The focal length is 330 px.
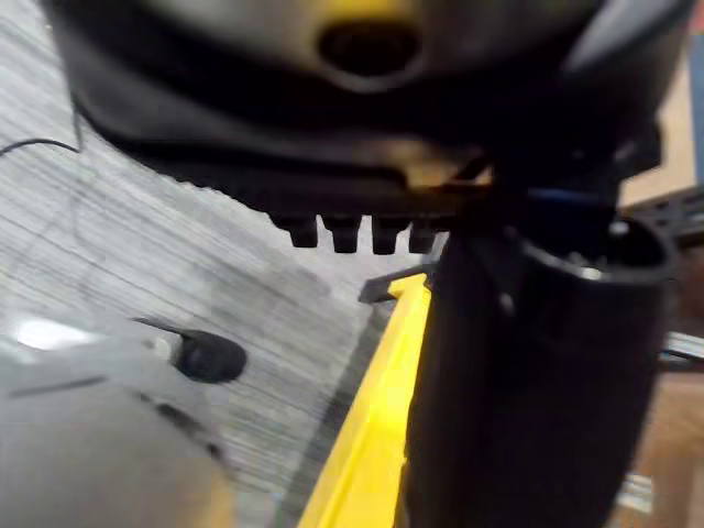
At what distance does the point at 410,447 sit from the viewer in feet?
0.242

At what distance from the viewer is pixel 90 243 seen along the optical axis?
20.12 inches

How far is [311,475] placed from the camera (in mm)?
636

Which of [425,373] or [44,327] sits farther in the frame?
[44,327]

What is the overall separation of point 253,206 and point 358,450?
18.75 inches

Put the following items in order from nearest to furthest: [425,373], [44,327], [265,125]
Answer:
[265,125] < [425,373] < [44,327]

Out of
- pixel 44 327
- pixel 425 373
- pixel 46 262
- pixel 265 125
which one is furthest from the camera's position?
pixel 46 262

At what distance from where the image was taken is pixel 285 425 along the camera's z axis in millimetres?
624

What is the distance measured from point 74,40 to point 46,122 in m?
0.691

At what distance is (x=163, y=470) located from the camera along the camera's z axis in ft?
0.294

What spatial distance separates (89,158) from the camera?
0.523 m

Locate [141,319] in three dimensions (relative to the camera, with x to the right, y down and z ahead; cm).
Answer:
(-36.1, 5.7, 53.0)

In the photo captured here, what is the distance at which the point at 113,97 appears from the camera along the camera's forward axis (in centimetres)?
4.4

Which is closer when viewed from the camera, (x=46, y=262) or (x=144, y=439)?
(x=144, y=439)

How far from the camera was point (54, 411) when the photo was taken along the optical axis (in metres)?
0.083

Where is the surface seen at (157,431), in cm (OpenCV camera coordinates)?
(-5.7, 4.0, 9.1)

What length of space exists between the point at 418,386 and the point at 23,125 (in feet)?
2.377

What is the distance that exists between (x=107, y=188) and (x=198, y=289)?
8.33 inches

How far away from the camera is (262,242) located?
64.1 centimetres

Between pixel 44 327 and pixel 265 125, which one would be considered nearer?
pixel 265 125

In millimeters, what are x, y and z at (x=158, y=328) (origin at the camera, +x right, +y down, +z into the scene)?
(-331, 71, 528)

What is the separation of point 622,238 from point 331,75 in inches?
2.13
